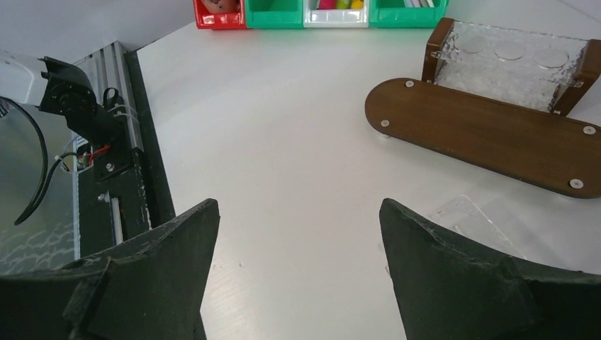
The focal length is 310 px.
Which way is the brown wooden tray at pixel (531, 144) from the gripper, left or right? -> Right.
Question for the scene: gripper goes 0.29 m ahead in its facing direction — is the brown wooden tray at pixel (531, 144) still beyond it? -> No.
